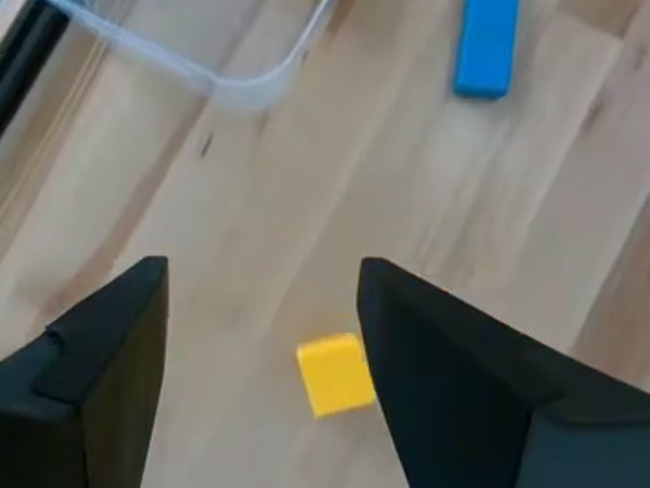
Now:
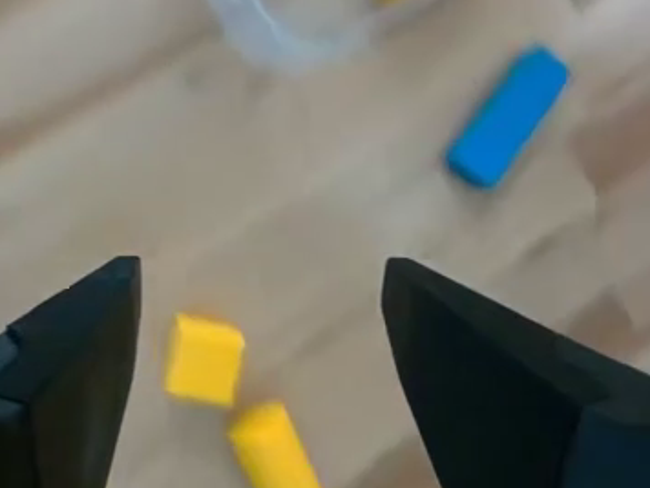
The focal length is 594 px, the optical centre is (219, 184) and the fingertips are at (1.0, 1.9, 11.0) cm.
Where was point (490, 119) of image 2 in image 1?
[471, 34]
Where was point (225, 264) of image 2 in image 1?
[313, 281]
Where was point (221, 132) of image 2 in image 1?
[252, 176]
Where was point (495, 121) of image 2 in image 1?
[476, 33]
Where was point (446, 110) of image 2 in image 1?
[430, 48]
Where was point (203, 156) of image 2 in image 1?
[248, 203]
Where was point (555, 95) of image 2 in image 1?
out of view
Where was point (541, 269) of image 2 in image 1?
[606, 132]
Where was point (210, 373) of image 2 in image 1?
[341, 382]
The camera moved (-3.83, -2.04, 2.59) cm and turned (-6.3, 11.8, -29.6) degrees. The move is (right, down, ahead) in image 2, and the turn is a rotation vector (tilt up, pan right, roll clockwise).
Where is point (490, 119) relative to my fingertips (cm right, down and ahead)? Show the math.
Same point in image 1: (471, 34)
Lens distortion: small
Without the rotation = (471, 34) rotated by (6.3, -11.8, 29.6) degrees = (399, 88)
Parallax in x = 399 - 490 = -91 px
Pixels from centre = 399 - 219 = 180 px
Depth = (focal length * move right - pixels from centre * move ahead) / parallax = (594 * (-3.83) - 180 * 2.59) / (-91) = (-2275.02 - 466.2) / (-91) = -2741.22 / (-91) = 30.1 cm
Right of the camera = (x - centre x) * depth / focal length = (490 - 219) * 30.1 / 594 = 13.7 cm
Down from the camera = (y - centre y) * depth / focal length = (119 - 184) * 30.1 / 594 = -3.3 cm
Offset = (right, down, depth) - fingertips = (13.7, -3.3, 30.1) - (1.0, 1.9, 11.0) = (12.7, -5.2, 19.1) cm
Between the fingers? no
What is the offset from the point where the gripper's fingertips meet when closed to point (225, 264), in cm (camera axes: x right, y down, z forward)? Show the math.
Same point in image 1: (313, 281)
Lens distortion: small
Without the rotation = (313, 281) rotated by (6.3, -11.8, 29.6) degrees = (152, 220)
Parallax in x = 152 - 225 = -73 px
Pixels from centre = 152 - 219 = -67 px
Depth = (focal length * move right - pixels from centre * move ahead) / parallax = (594 * (-3.83) - (-67) * 2.59) / (-73) = (-2275.02 - (-173.53)) / (-73) = -2101.49 / (-73) = 28.8 cm
Right of the camera = (x - centre x) * depth / focal length = (225 - 219) * 28.8 / 594 = 0.3 cm
Down from the camera = (y - centre y) * depth / focal length = (264 - 184) * 28.8 / 594 = 3.9 cm
Offset = (right, down, depth) - fingertips = (0.3, 3.9, 28.8) - (1.0, 1.9, 11.0) = (-0.7, 2.0, 17.8) cm
Between the fingers? no
